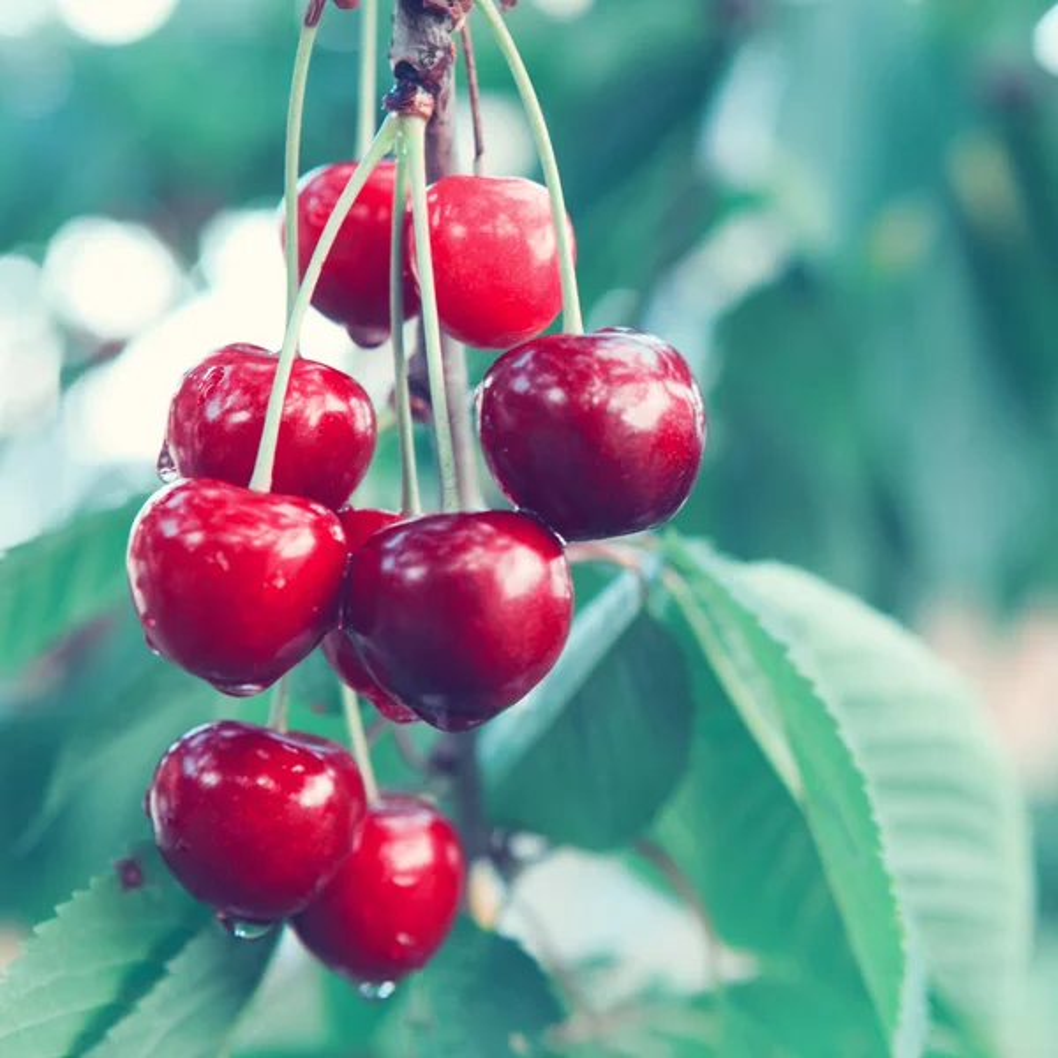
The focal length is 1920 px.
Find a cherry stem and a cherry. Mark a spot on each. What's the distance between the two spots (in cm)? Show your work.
Cherry stem: pixel (431, 309), depth ≈ 20.4 cm
Cherry: pixel (459, 612), depth ≈ 19.4 cm
Offset in the image plane ≈ 3.2 cm
Depth offset = 20.4 - 19.4 = 1.0 cm
Total distance = sqrt(offset in the image plane^2 + depth offset^2) = sqrt(3.2^2 + 1.0^2) = 3.4 cm
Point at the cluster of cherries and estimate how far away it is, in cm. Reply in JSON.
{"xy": [383, 565], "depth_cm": 19.7}
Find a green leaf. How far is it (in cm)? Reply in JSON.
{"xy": [812, 782], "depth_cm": 23.8}
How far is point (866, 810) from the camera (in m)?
0.226
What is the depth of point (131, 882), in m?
0.239
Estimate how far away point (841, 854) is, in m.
0.235
